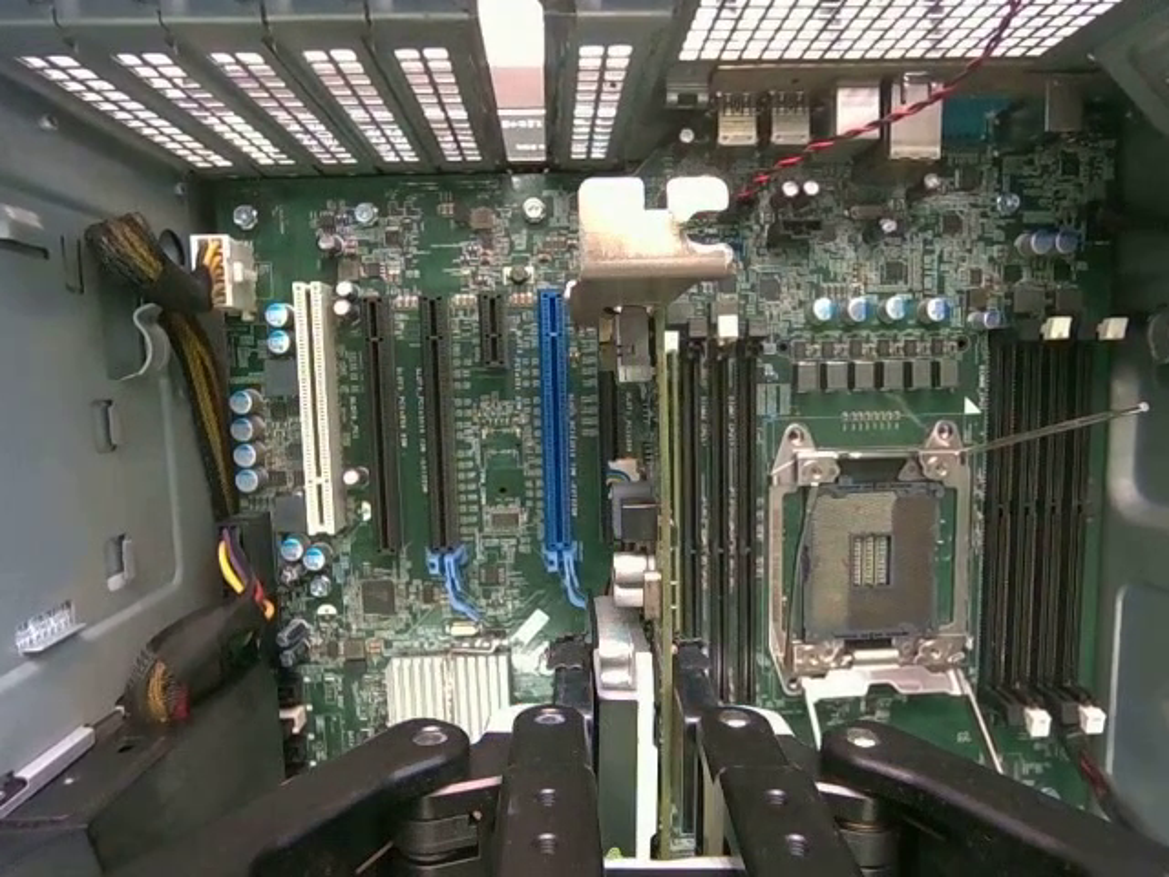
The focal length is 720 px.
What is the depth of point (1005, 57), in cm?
21.7
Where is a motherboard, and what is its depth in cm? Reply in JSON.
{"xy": [448, 446], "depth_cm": 25.6}
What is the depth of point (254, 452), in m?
0.249
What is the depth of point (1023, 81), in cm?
23.0
